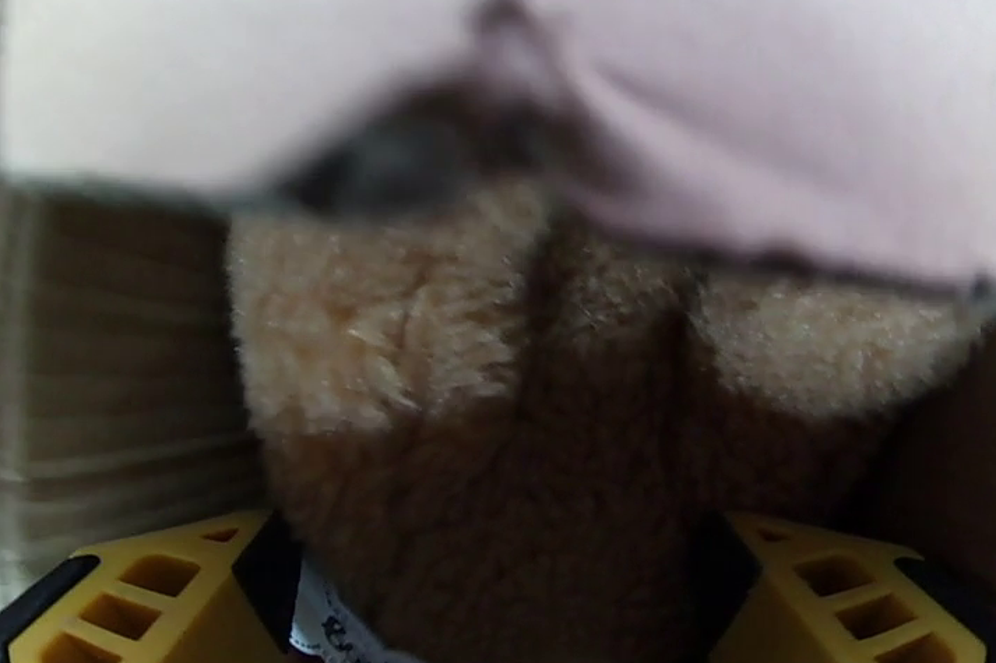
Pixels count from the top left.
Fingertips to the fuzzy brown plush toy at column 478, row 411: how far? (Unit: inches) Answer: approximately 1.3 in
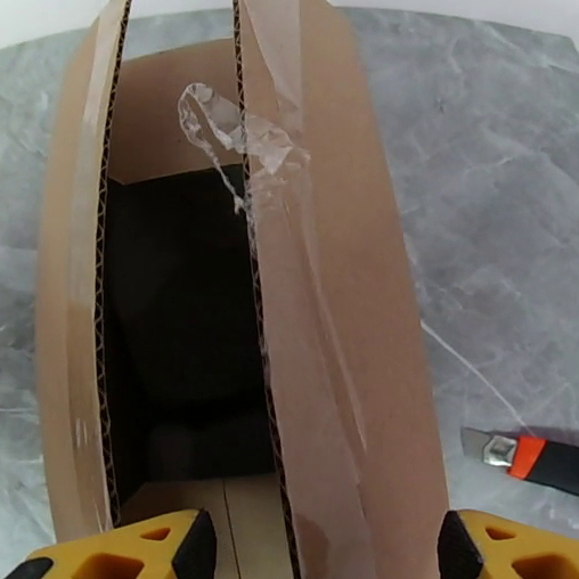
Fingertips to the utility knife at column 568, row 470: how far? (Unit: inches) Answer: approximately 10.4 in
